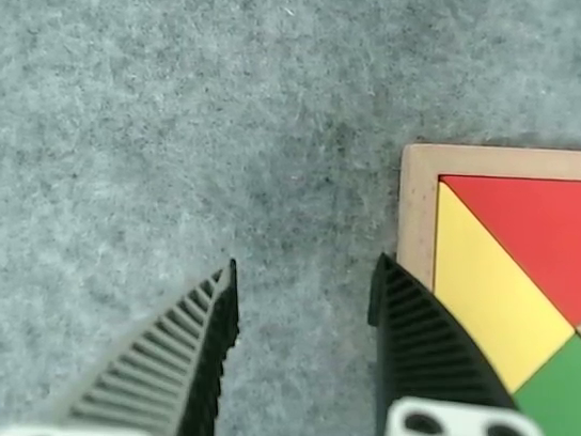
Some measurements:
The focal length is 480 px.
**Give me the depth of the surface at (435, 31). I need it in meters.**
That's 0.15 m.

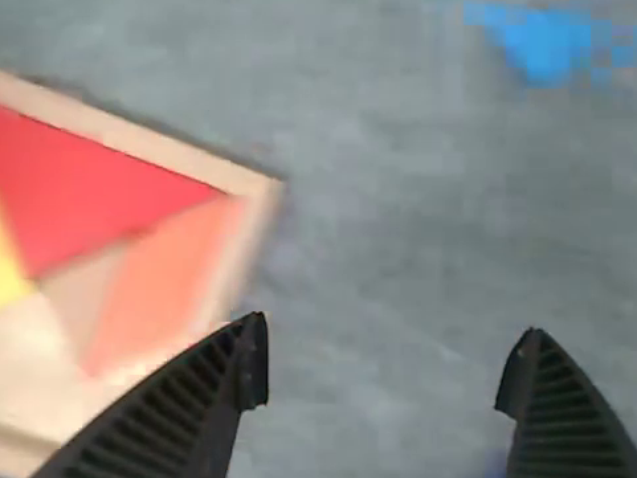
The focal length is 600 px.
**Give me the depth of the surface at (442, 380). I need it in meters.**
That's 0.21 m.

